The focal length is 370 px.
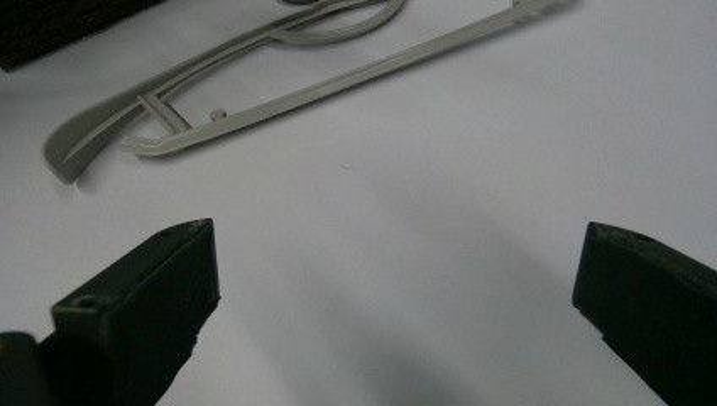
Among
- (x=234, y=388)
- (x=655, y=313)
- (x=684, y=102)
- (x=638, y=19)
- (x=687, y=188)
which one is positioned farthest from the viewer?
(x=638, y=19)

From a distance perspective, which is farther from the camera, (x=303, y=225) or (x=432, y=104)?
(x=432, y=104)

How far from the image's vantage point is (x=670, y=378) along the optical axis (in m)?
0.062

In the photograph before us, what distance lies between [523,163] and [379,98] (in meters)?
0.096

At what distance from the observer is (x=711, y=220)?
6.56 inches

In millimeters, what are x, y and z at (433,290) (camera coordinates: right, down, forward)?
(33, 38, 161)

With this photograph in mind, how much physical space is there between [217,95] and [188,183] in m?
0.077

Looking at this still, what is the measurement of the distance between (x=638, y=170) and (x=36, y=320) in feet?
0.994

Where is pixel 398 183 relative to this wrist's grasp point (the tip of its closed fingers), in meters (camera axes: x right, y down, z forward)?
(0.013, -0.017, 0.084)

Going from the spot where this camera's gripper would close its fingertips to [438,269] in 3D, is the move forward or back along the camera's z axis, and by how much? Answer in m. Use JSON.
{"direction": "forward", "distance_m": 0.054}

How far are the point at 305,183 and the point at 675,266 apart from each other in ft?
0.541

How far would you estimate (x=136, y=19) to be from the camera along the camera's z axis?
328 mm

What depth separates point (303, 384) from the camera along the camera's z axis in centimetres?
14.4

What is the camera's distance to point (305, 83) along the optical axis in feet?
0.830

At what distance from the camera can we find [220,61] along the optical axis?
27.8cm

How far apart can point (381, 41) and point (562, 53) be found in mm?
124

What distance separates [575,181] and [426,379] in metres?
0.124

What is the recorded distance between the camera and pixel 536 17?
270mm

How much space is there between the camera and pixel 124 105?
0.256m

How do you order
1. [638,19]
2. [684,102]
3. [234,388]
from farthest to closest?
[638,19] > [684,102] > [234,388]

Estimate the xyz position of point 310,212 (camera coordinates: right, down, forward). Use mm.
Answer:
(-25, 5, 191)

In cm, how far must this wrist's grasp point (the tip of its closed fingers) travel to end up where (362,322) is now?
6.2

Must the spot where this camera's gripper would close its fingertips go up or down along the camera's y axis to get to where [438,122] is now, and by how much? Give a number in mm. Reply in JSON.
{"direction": "up", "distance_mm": 54}

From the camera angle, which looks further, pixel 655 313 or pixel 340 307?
pixel 340 307

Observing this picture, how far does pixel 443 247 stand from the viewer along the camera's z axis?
17.2 cm

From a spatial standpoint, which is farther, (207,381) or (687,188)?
(687,188)

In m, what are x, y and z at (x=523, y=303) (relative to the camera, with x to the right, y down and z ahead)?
(0.070, 0.042, 0.154)
